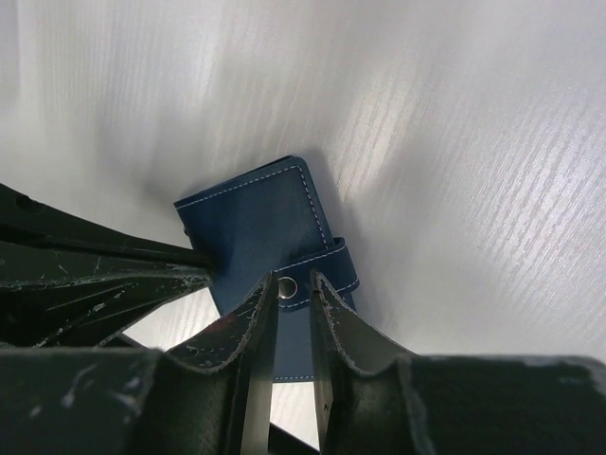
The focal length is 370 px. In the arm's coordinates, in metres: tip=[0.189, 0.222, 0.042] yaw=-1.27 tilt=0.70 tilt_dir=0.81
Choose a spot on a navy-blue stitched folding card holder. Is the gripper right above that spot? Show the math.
Navy-blue stitched folding card holder: pixel (259, 222)
Going straight down, the gripper lands at: (307, 267)
Error right in the picture: about -0.026 m
Error up in the picture: about 0.017 m
Picture right, in the arm's axes = (cos(yaw), sin(yaw)) = (cos(-1.27), sin(-1.27)) = (0.296, -0.955)
Picture up, in the arm's axes = (-sin(yaw), cos(yaw)) = (0.955, 0.296)
Move = error right * picture right + error up * picture up = -0.026 * (0.296, -0.955) + 0.017 * (0.955, 0.296) = (0.009, 0.030) m
New position = tip + move = (0.189, 0.222) + (0.009, 0.030) = (0.198, 0.252) m
Distance to move = sqrt(0.009^2 + 0.030^2) = 0.031 m
Lined up (within 0.02 m)? 0.031 >= 0.02, so no
